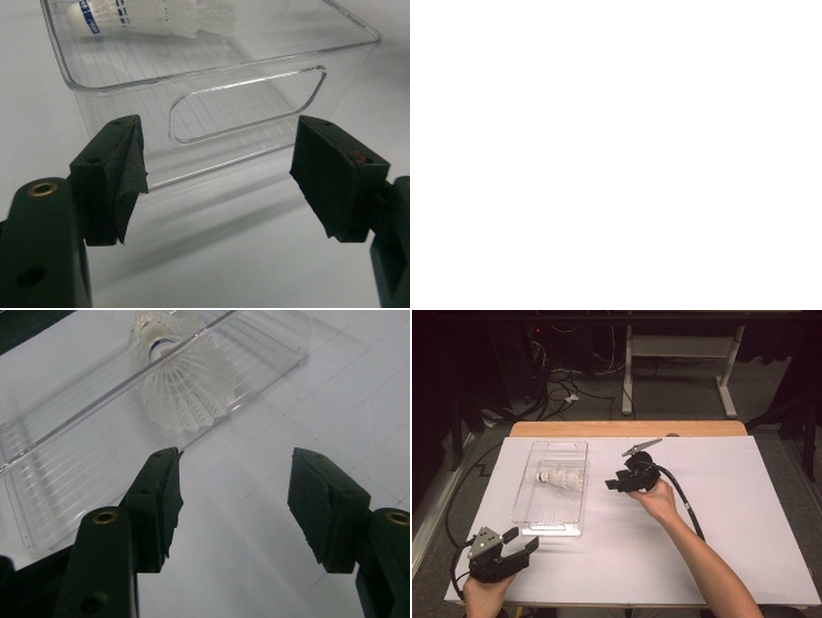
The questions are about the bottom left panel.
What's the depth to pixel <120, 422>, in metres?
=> 0.230 m
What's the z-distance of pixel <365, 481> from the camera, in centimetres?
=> 16.1 cm
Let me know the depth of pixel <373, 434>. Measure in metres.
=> 0.173 m
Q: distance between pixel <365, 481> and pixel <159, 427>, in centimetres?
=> 14.8 cm
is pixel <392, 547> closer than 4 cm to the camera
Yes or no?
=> no
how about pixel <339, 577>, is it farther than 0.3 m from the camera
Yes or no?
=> no
